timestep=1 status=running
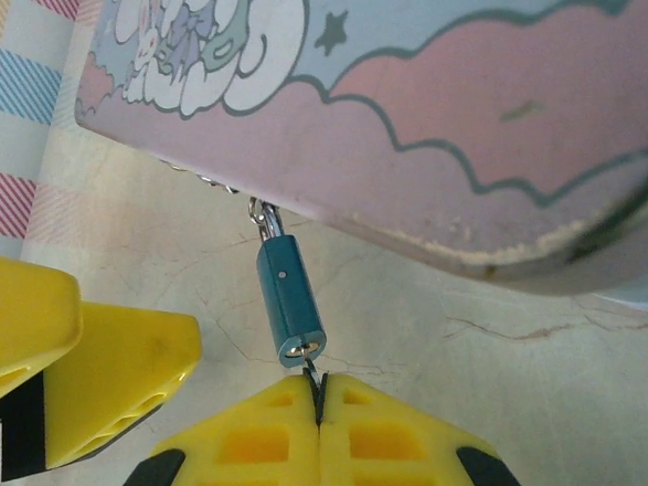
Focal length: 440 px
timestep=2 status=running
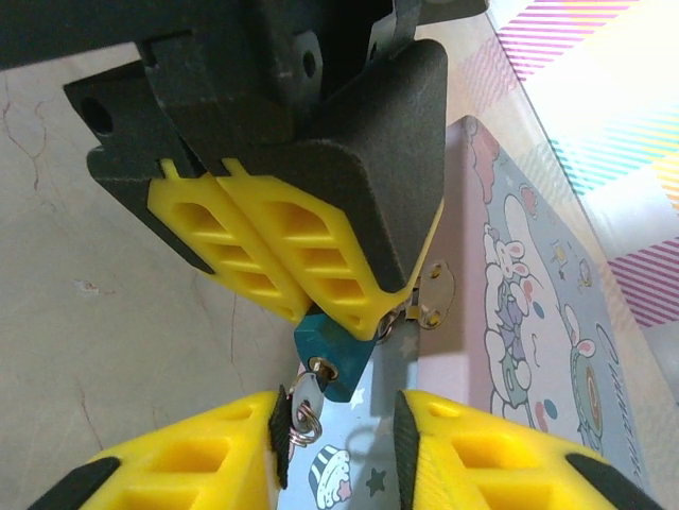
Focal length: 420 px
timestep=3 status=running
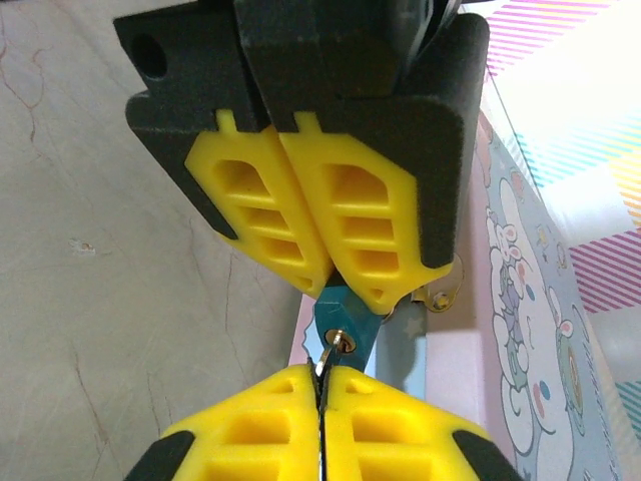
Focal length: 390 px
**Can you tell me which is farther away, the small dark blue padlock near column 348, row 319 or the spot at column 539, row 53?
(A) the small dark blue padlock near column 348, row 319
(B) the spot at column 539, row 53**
(B) the spot at column 539, row 53

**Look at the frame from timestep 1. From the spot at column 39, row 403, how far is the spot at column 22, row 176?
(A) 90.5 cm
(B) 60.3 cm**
(B) 60.3 cm

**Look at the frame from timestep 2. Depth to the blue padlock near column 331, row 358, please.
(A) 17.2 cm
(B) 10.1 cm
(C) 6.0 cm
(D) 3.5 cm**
(B) 10.1 cm

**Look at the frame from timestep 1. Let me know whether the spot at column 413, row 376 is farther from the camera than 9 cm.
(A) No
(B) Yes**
(B) Yes

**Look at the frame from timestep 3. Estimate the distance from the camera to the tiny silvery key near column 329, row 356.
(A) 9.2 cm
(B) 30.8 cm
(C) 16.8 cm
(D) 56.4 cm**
(A) 9.2 cm

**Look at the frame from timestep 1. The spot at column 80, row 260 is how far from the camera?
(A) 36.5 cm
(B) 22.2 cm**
(A) 36.5 cm

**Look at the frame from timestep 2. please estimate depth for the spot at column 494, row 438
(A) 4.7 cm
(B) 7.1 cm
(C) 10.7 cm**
(B) 7.1 cm

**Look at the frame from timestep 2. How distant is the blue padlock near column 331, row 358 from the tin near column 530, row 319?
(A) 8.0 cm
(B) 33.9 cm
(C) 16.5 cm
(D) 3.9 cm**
(A) 8.0 cm

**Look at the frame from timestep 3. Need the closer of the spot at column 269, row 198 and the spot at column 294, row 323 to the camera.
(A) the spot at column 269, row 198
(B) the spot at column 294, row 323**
(A) the spot at column 269, row 198

